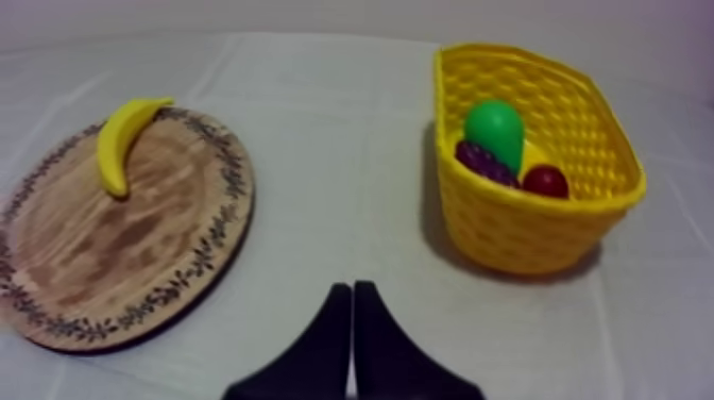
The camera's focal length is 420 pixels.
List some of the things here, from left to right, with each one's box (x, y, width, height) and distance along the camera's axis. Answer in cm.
1. round wooden board: [0, 107, 254, 245]; 30.5 cm
2. yellow toy banana: [97, 98, 76, 100]; 37.4 cm
3. yellow basket: [436, 44, 210, 230]; 41.2 cm
4. purple toy grapes: [456, 140, 64, 48]; 34.1 cm
5. green toy vegetable: [464, 100, 61, 76]; 38.9 cm
6. red toy fruit: [522, 165, 46, 34]; 36.1 cm

